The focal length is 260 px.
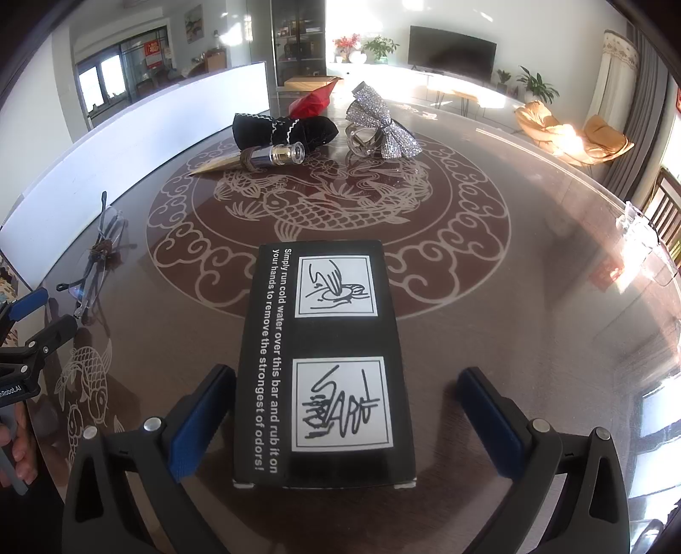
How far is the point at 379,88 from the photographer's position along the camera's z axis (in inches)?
86.31

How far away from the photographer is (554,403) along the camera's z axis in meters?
0.100

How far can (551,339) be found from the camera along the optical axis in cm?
12.3

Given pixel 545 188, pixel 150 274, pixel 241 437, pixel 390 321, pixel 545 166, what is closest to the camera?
pixel 241 437

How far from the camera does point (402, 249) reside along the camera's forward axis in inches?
6.43

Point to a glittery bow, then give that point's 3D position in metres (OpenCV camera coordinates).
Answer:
(381,124), at (0.033, -0.154, 0.203)

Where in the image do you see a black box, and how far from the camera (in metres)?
(328, 362), 0.085 metres

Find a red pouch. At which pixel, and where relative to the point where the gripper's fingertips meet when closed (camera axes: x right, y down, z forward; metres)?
(313, 102), offset (-0.031, -0.215, 0.070)

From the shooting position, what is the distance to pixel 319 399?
0.077m

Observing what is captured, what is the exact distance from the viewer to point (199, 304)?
13.8 cm

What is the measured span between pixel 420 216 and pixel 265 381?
6.20 inches

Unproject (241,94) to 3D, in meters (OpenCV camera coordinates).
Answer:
(-0.171, -0.326, 0.316)

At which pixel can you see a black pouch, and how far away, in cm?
[281,130], 20.8 cm

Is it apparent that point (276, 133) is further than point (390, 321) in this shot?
Yes

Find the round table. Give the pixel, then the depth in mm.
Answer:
(490, 307), 137 mm

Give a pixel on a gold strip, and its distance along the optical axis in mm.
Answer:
[276, 156], 207 mm

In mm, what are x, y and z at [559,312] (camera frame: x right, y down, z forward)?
(146, 13, 134)

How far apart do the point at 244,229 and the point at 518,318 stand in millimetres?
192

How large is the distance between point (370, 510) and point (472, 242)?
0.173 metres

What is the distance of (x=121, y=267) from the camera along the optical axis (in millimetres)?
158

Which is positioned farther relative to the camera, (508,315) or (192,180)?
(192,180)

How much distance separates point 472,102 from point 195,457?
2.829m

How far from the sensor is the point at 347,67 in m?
2.136
